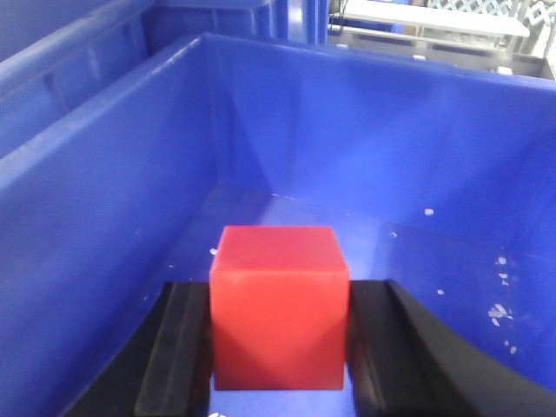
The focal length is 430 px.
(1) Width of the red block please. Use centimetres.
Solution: 3.2 centimeters.
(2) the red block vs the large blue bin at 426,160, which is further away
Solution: The large blue bin.
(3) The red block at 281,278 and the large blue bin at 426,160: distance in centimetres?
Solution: 33.0 centimeters.
